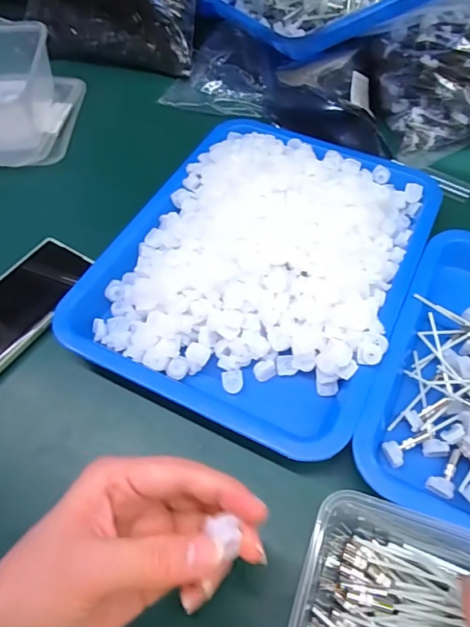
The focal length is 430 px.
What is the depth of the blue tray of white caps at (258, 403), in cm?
39.0
